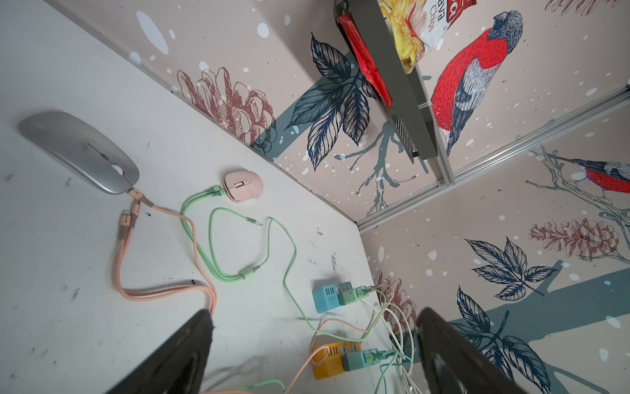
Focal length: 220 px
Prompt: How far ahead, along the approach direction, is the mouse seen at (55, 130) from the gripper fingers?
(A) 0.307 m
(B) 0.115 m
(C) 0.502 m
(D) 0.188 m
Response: D

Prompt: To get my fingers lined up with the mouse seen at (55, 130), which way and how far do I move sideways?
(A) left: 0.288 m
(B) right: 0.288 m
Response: A

